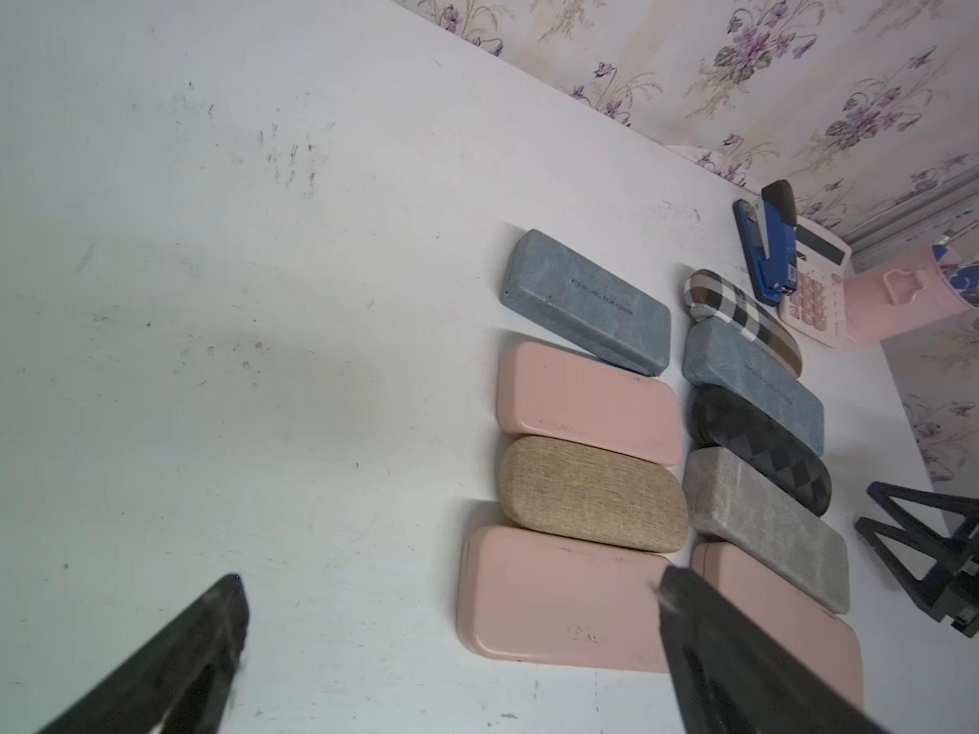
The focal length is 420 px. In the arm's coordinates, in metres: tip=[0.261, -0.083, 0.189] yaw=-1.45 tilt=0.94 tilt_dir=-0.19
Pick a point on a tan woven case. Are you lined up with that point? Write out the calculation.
Tan woven case: at (573, 489)
Going straight down, the gripper lands at: (344, 564)
Gap right in the image ≈ 0.149 m
Gap up in the image ≈ 0.042 m
Image right, in the arm's axes = (cos(yaw), sin(yaw)) = (cos(-1.45), sin(-1.45)) = (0.121, -0.993)
Image up, in the arm's axes = (-sin(yaw), cos(yaw)) = (0.993, 0.121)
Move = gap right * image right + gap up * image up = 0.149 * (0.121, -0.993) + 0.042 * (0.993, 0.121) = (0.060, -0.143) m
New position = tip + move = (0.261, -0.083) + (0.060, -0.143) = (0.321, -0.226) m
Distance to move = sqrt(0.060^2 + (-0.143)^2) = 0.155 m
Lined up (within 0.02 m)? 0.155 >= 0.02, so no
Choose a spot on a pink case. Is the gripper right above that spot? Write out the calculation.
Pink case: at (568, 398)
Going straight down, the gripper lands at: (344, 564)
Gap right in the image ≈ 0.155 m
Gap up in the image ≈ 0.107 m
Image right, in the arm's axes = (cos(yaw), sin(yaw)) = (cos(-1.45), sin(-1.45)) = (0.121, -0.993)
Image up, in the arm's axes = (-sin(yaw), cos(yaw)) = (0.993, 0.121)
Move = gap right * image right + gap up * image up = 0.155 * (0.121, -0.993) + 0.107 * (0.993, 0.121) = (0.125, -0.141) m
New position = tip + move = (0.261, -0.083) + (0.125, -0.141) = (0.386, -0.224) m
Distance to move = sqrt(0.125^2 + (-0.141)^2) = 0.188 m
Lined up (within 0.02 m)? 0.188 >= 0.02, so no
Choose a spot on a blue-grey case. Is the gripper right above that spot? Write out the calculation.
Blue-grey case: at (560, 291)
Going straight down, the gripper lands at: (344, 564)
Gap right in the image ≈ 0.155 m
Gap up in the image ≈ 0.195 m
Image right, in the arm's axes = (cos(yaw), sin(yaw)) = (cos(-1.45), sin(-1.45)) = (0.121, -0.993)
Image up, in the arm's axes = (-sin(yaw), cos(yaw)) = (0.993, 0.121)
Move = gap right * image right + gap up * image up = 0.155 * (0.121, -0.993) + 0.195 * (0.993, 0.121) = (0.212, -0.130) m
New position = tip + move = (0.261, -0.083) + (0.212, -0.130) = (0.473, -0.213) m
Distance to move = sqrt(0.212^2 + (-0.130)^2) = 0.249 m
Lined up (within 0.02 m)? 0.249 >= 0.02, so no
